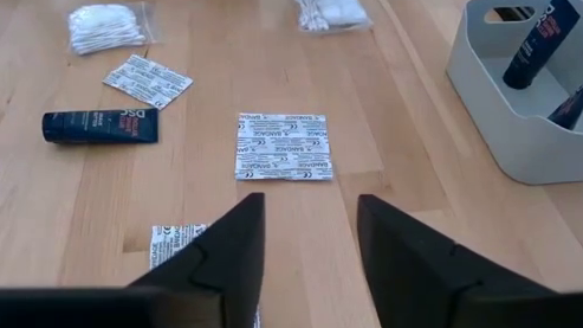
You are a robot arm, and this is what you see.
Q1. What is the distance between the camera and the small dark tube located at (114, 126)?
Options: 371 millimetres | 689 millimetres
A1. 371 millimetres

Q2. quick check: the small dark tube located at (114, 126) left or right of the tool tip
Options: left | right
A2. left

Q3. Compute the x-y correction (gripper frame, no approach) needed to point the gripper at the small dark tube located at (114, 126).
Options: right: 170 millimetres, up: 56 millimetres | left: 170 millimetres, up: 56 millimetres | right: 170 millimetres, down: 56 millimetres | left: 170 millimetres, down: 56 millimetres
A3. left: 170 millimetres, down: 56 millimetres

